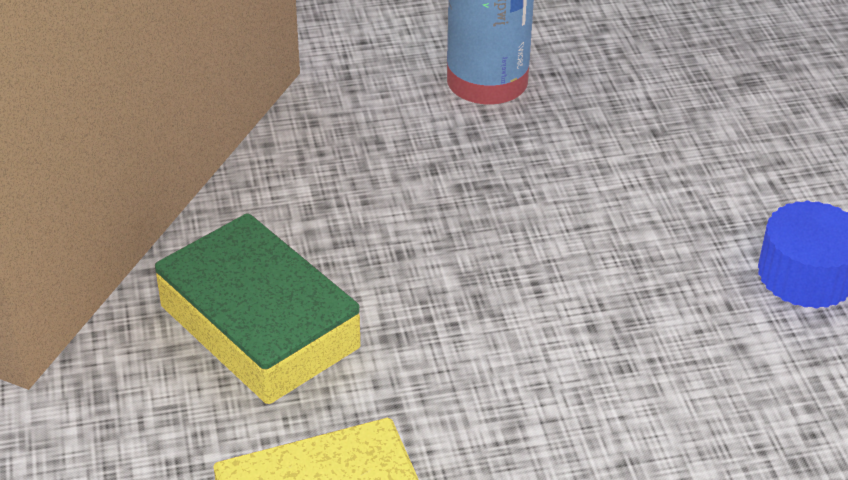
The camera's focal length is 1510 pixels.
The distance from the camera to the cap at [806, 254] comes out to 81 centimeters.
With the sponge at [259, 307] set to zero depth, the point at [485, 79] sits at 17 centimeters.
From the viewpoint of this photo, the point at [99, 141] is 77 centimeters away.
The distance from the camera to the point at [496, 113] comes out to 95 centimeters.
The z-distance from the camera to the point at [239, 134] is 92 centimeters.
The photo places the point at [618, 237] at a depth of 86 centimeters.
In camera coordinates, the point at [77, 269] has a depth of 79 centimeters.
